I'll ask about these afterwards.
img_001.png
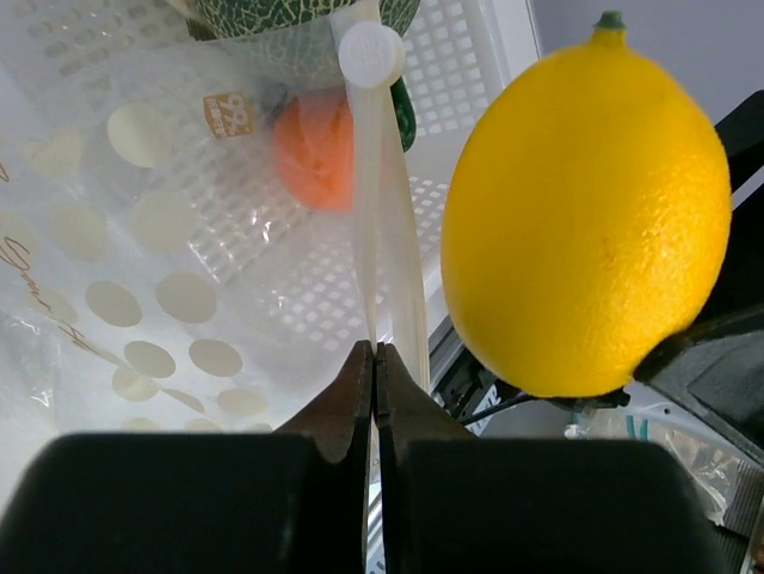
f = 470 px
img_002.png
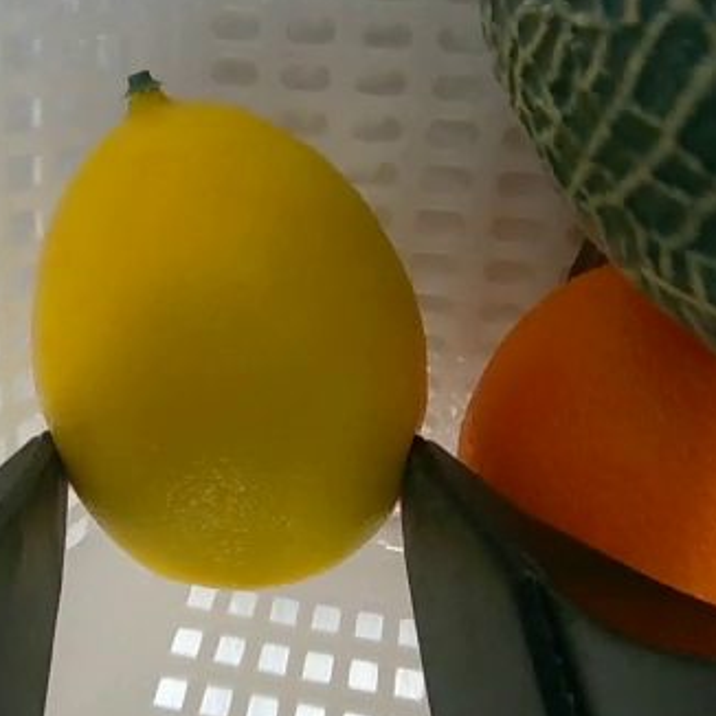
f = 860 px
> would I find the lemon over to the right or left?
left
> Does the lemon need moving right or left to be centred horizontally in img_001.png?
left
